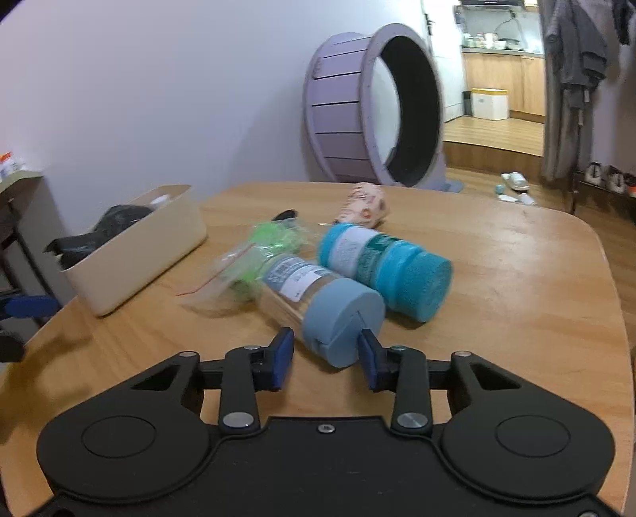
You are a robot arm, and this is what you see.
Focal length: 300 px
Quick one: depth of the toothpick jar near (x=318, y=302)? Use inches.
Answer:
5.8 in
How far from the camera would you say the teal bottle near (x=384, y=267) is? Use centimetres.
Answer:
18.0 cm
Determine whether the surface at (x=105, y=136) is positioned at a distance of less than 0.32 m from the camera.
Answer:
Nope
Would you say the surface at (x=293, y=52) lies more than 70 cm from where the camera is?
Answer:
Yep
